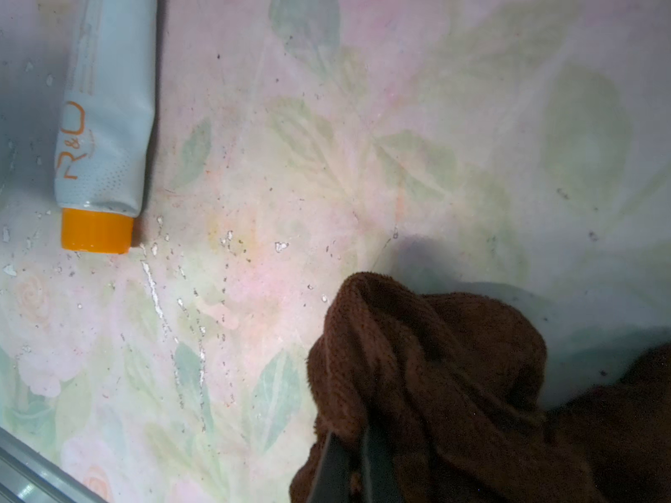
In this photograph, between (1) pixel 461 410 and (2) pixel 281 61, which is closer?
(1) pixel 461 410

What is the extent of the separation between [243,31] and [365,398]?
16.0 centimetres

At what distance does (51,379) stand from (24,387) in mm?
37

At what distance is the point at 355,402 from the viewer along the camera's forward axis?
0.074 metres

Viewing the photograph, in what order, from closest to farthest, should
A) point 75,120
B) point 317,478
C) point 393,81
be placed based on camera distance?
point 317,478 < point 393,81 < point 75,120

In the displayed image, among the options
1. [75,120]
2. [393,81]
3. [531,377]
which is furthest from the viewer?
[75,120]

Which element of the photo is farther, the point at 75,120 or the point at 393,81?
the point at 75,120

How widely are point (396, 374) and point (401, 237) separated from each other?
5.5cm

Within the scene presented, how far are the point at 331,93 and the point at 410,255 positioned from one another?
0.246ft

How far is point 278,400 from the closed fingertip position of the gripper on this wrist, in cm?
6.0

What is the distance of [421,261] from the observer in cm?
11.5

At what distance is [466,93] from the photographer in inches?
4.21

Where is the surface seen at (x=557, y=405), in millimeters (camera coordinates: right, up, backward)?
(81, -52, -99)

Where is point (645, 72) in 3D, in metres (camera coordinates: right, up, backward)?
(0.100, 0.054, -0.088)

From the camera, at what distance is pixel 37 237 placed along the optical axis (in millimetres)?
206

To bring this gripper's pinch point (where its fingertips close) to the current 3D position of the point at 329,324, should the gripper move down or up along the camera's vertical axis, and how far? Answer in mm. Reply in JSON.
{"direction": "up", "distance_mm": 31}

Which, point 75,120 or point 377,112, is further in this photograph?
point 75,120

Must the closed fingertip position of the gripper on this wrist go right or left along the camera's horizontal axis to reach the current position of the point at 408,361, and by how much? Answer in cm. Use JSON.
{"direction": "right", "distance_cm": 1.7}

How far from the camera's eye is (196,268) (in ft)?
0.513

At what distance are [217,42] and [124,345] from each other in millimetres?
171

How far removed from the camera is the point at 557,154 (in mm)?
97

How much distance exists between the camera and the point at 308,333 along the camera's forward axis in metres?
0.134

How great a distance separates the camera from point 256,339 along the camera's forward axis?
144 millimetres

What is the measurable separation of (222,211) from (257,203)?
0.072 feet

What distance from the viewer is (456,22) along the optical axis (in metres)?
0.108

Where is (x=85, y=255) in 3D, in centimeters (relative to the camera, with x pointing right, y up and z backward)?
(-16.1, -0.2, -18.9)

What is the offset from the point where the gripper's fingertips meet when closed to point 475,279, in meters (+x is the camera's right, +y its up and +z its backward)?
(0.050, 0.043, -0.014)
